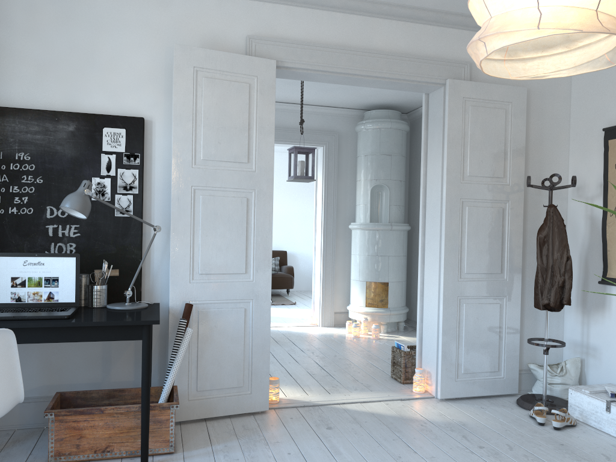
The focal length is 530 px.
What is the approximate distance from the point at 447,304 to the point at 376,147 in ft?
10.0

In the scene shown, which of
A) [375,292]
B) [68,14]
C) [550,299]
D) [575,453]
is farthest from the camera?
[375,292]

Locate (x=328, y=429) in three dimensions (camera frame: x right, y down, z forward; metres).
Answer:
(0.12, 1.17, 3.29)

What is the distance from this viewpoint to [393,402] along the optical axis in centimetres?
385

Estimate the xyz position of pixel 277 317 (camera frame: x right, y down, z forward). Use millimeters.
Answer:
(-427, 1084, 7496)

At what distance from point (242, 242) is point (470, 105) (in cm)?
196

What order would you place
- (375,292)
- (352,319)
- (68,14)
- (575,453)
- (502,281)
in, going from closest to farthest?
(575,453), (68,14), (502,281), (375,292), (352,319)

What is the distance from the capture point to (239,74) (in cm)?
342

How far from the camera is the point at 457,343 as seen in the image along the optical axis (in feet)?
12.9

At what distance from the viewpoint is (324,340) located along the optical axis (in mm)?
5987

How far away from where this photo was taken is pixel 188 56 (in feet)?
10.8

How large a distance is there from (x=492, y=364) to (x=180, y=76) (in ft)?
9.85

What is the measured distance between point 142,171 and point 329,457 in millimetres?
2022

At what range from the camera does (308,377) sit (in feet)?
14.7

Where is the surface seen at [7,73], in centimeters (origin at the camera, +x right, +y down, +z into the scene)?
(-178, -100, 317)

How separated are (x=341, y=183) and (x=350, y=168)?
0.75 feet

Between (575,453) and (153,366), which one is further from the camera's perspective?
(153,366)

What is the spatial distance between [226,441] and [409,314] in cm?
441

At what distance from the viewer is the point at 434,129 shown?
13.3 ft

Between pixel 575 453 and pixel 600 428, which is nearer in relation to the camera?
pixel 575 453

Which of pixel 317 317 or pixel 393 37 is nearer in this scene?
pixel 393 37

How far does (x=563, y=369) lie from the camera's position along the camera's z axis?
4.05 meters

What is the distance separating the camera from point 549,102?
4.19 metres
